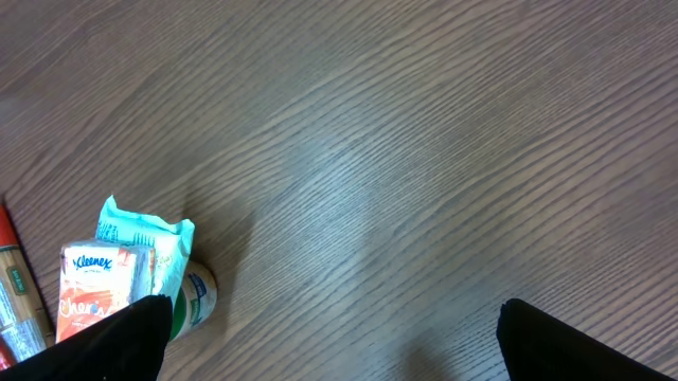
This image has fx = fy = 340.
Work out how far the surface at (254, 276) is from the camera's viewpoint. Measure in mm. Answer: 348mm
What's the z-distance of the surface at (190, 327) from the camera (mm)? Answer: 304mm
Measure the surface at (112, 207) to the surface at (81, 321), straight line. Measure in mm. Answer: 82mm
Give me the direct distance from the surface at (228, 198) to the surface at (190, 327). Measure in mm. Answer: 127mm
